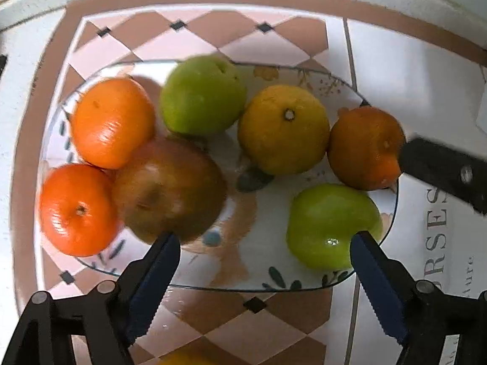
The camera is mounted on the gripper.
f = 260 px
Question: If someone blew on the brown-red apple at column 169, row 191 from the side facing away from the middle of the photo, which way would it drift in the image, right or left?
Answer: right

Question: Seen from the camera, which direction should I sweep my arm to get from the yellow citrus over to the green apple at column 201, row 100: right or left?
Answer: left

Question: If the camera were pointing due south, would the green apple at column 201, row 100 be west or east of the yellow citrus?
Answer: east

